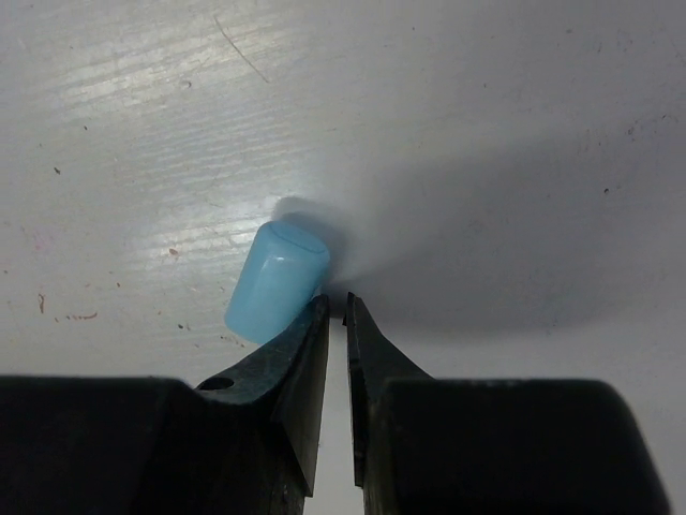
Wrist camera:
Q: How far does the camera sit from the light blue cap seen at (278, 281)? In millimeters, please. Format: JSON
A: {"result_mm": 129}
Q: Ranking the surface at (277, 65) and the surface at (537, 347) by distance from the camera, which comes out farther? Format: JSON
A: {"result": "surface at (537, 347)"}
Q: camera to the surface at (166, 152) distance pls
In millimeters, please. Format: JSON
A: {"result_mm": 132}
